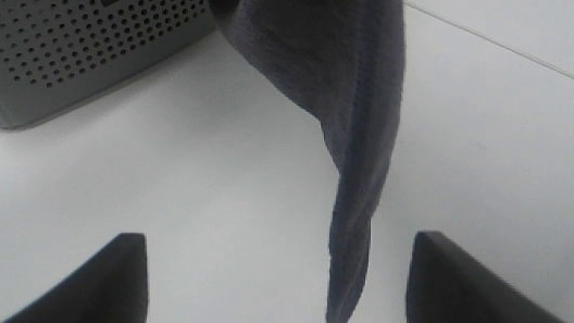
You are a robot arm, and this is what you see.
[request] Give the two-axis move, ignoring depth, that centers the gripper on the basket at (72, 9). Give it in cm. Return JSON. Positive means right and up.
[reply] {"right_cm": -16.2, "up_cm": 0.5}
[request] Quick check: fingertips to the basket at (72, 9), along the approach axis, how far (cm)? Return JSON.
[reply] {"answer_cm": 35.9}
